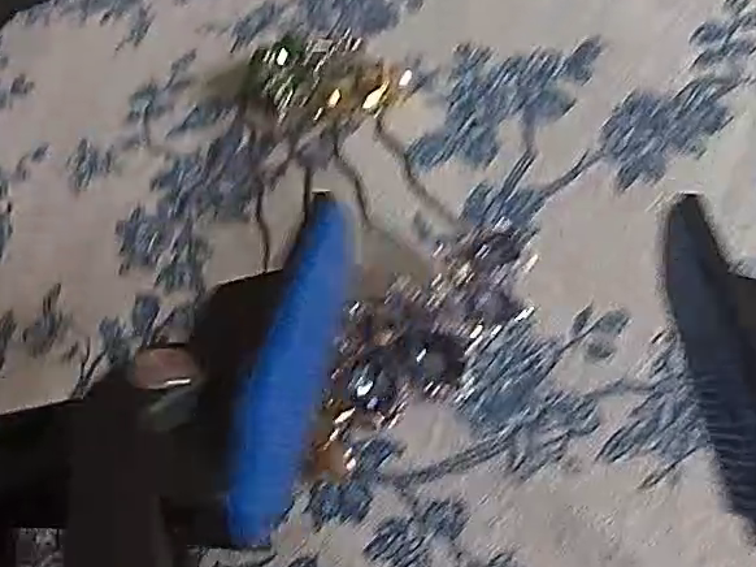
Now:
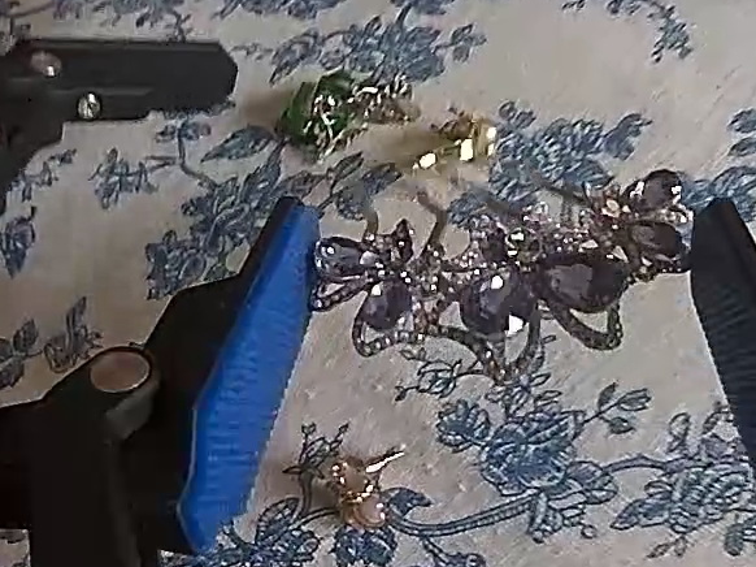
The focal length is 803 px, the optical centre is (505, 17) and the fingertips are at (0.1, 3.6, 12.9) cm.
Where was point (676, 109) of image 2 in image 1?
[633, 30]
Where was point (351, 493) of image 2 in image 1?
[318, 442]
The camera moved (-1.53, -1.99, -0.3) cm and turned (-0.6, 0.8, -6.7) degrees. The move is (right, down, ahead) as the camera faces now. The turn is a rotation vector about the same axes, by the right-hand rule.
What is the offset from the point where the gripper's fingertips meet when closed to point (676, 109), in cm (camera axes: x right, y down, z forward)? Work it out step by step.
Match in image 1: (633, 30)
Lens distortion: small
Without the rotation = (633, 30) rotated by (0.6, -0.8, 6.7) degrees = (620, 36)
Parallax in y = 36 - 109 = -73 px
Pixels from centre = 36 - 17 = 19 px
Depth = (focal length * move down - pixels from centre * move ahead) / parallax = (803 * (-1.99) - 19 * (-0.3)) / (-73) = (-1597.97 - (-5.7)) / (-73) = -1592.27 / (-73) = 21.8 cm
Right of the camera = (x - centre x) * depth / focal length = (676 - 505) * 21.8 / 803 = 4.6 cm
Down from the camera = (y - centre y) * depth / focal length = (109 - 17) * 21.8 / 803 = 2.5 cm
From the fingertips = (right, down, depth) - fingertips = (4.6, 2.5, 21.8) - (0.1, 3.6, 12.9) = (4.5, -1.1, 8.9) cm
Between the fingers? no
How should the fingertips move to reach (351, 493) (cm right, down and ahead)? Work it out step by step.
Match in image 1: (318, 442)
Lens distortion: significant, but it mostly cancels in the depth
Without the rotation = (318, 442) rotated by (0.6, -0.8, 6.7) degrees = (259, 408)
Parallax in x = 259 - 351 = -92 px
Pixels from centre = 259 - 505 = -246 px
Depth = (focal length * move right - pixels from centre * move ahead) / parallax = (803 * (-1.53) - (-246) * (-0.3)) / (-92) = (-1228.59 - 73.8) / (-92) = -1302.39 / (-92) = 14.2 cm
Right of the camera ~ -3.2 cm
Down from the camera ~ 9.8 cm
From the fingertips = (right, down, depth) - fingertips = (-3.2, 9.8, 14.2) - (0.1, 3.6, 12.9) = (-3.3, 6.2, 1.3) cm
Between the fingers? no
